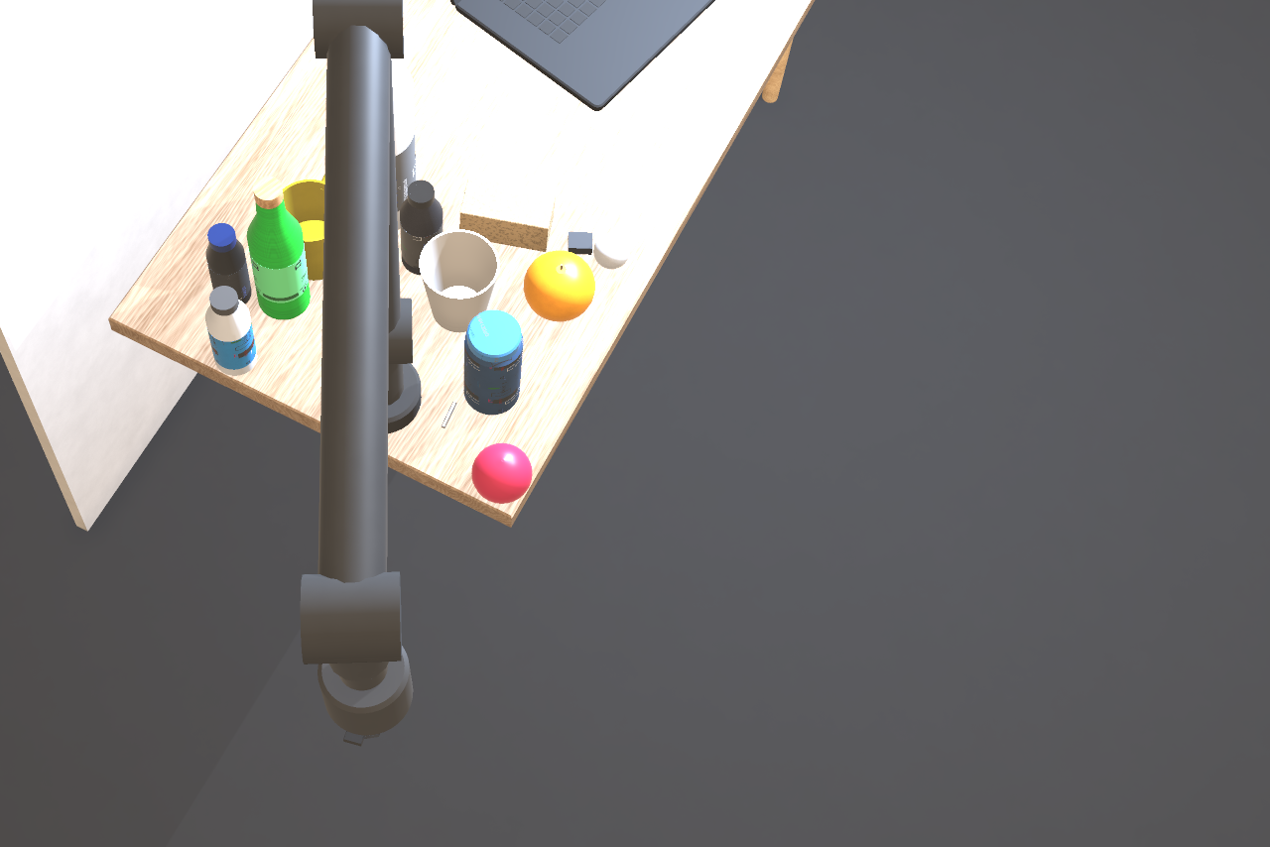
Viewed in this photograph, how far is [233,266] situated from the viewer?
84.41 inches

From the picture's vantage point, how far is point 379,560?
4.948 feet

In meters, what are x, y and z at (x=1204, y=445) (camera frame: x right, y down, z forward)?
(0.933, 0.037, 3.176)

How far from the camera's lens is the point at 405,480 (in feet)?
9.924

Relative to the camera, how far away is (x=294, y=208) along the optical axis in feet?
7.357

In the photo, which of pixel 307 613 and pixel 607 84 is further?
pixel 607 84

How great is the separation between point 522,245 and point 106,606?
1017mm

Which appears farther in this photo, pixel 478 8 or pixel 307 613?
pixel 478 8

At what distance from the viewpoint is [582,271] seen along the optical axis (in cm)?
220.4

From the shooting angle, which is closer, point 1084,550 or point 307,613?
point 307,613

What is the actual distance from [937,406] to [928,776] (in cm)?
62.2

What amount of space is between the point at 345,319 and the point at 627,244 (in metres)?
0.757

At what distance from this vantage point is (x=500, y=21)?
7.934 feet

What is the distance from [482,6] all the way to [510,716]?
1.057 metres

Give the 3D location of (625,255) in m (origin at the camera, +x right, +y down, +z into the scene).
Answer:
(-0.011, -0.197, 2.263)

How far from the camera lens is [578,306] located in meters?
2.207

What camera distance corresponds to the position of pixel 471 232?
7.138 feet
